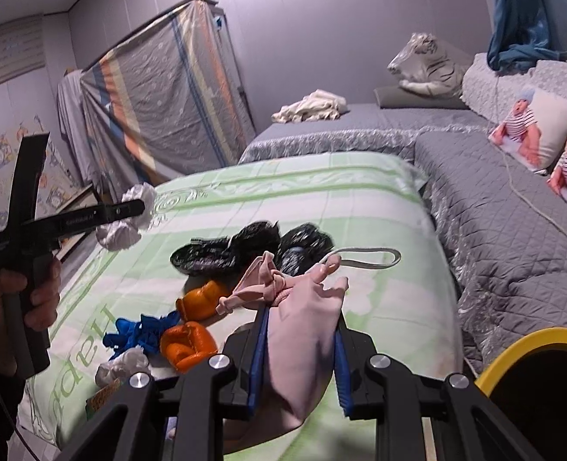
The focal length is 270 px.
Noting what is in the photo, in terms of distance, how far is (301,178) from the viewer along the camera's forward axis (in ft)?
1.819

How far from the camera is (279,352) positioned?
93 millimetres

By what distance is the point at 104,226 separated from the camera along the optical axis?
0.795ft

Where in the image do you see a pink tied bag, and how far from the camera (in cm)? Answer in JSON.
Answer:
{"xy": [300, 330], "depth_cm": 9.5}

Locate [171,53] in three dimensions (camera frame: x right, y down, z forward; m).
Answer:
(-0.872, -1.352, 1.576)

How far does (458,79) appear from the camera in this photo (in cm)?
144.9

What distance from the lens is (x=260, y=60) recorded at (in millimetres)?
1964

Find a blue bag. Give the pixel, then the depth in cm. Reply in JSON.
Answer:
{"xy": [140, 334], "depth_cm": 26.4}

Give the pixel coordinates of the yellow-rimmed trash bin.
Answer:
(560, 399)

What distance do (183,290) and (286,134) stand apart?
1.298m

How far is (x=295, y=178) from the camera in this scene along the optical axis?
0.563m

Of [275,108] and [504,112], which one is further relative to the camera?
[275,108]

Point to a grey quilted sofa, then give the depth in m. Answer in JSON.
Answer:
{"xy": [517, 222], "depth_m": 0.456}

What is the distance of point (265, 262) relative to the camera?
0.127 m

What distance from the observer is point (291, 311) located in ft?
0.336

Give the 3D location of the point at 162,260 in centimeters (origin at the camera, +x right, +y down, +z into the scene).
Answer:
(-21.5, 5.1, 43.7)

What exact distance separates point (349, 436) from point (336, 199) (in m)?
0.360

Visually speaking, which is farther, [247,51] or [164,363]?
[247,51]

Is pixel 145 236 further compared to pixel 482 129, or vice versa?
pixel 482 129

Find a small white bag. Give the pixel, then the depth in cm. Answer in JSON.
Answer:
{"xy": [123, 367], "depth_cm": 20.6}

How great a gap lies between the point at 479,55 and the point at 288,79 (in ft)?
5.280

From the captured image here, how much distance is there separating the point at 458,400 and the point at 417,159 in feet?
4.227
